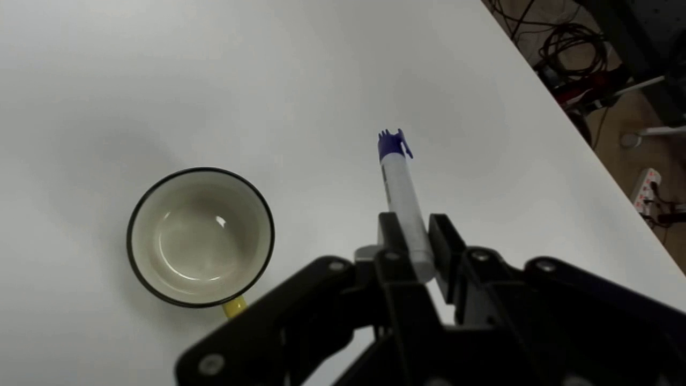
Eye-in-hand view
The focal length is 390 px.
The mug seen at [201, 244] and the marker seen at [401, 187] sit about 21.7 centimetres from each other.
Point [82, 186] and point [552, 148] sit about 52.1 centimetres from each other.
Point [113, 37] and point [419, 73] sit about 30.6 centimetres from each other.
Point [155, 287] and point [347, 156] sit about 22.1 centimetres from each other.
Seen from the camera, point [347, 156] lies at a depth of 40.4 centimetres.
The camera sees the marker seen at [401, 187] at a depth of 18.5 centimetres.
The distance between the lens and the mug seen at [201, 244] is 33.6 centimetres.
